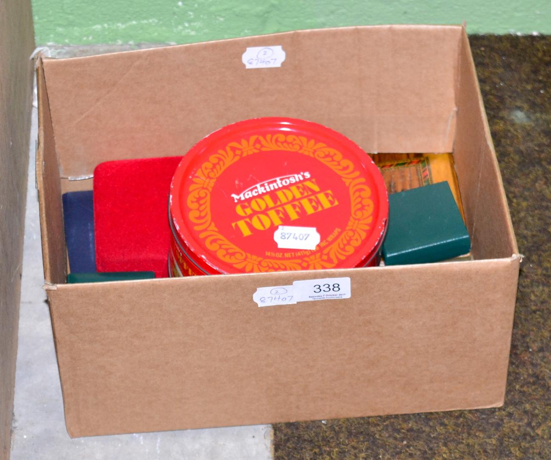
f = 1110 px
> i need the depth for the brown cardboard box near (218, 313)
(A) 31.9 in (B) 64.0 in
(A) 31.9 in
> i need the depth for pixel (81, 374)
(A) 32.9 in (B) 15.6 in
(A) 32.9 in
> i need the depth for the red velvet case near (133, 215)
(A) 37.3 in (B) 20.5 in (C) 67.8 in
(A) 37.3 in
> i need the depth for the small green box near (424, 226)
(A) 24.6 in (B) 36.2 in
(B) 36.2 in
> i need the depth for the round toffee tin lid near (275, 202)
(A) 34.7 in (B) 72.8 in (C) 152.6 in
(A) 34.7 in
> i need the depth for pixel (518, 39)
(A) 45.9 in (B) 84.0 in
(A) 45.9 in
